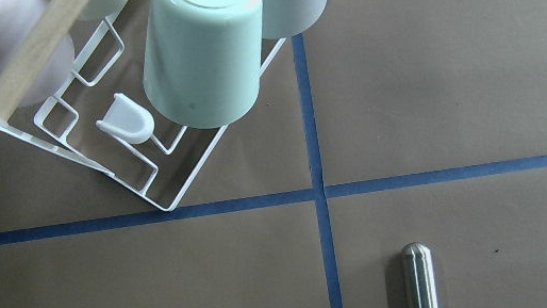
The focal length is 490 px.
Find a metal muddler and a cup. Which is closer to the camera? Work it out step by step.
Metal muddler: pixel (417, 260), depth: about 38.2 cm
Cup: pixel (201, 55), depth: about 26.2 cm
Depths: 26.2 < 38.2
Closer: cup
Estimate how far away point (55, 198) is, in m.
0.399
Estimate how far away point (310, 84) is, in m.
0.406
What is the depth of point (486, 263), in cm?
40.0
